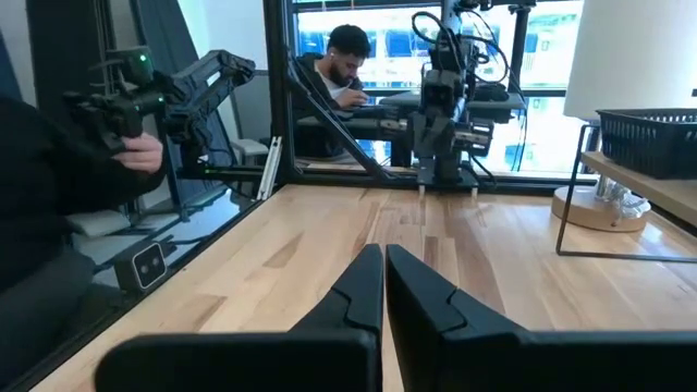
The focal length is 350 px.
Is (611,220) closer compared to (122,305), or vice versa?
(122,305)

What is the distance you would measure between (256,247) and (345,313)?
1.574 ft

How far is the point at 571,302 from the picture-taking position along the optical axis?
392 mm

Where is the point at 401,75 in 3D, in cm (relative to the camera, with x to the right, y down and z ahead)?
(43.8, -115.4, 340.5)

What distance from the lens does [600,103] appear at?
543 millimetres

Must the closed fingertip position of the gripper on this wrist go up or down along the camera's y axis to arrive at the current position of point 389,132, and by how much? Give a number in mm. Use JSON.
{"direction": "up", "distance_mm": 124}

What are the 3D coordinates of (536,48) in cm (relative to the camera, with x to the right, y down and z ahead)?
(150.6, -122.7, 292.9)

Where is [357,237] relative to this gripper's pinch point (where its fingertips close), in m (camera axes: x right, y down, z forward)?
(-0.007, 0.047, 0.438)

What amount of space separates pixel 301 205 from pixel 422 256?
0.921ft

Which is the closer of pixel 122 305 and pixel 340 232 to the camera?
pixel 122 305

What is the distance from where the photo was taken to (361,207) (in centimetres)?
66.6

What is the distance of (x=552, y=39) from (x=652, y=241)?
9.715ft

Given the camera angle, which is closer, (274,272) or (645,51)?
(274,272)

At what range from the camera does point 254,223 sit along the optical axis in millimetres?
598

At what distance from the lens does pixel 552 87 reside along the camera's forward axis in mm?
2995

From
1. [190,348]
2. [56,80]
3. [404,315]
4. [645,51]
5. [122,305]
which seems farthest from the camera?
[56,80]

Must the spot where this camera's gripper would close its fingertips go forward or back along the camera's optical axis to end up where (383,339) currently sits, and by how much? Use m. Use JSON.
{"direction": "forward", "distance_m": 0.232}

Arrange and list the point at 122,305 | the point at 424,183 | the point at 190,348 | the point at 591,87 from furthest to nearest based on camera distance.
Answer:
the point at 424,183 > the point at 591,87 > the point at 122,305 > the point at 190,348

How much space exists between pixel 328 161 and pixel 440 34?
46.6cm

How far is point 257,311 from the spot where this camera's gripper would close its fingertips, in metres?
0.315

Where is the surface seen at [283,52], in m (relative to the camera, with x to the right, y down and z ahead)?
(-0.147, -0.290, 0.718)

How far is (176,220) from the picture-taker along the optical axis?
105.40 inches

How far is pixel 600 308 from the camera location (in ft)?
1.250

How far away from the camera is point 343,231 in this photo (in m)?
0.569

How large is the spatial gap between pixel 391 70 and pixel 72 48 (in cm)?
244.3

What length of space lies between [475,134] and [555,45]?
2.986m

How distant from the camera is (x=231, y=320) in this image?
36.9 cm
